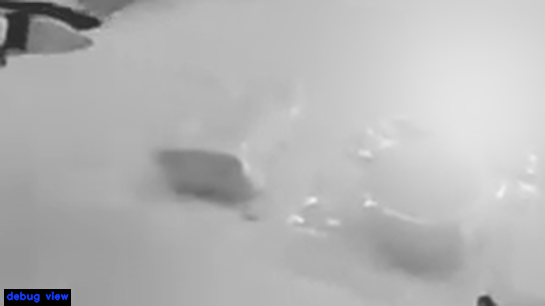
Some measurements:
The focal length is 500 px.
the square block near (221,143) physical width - 96 mm
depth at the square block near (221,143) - 377 mm
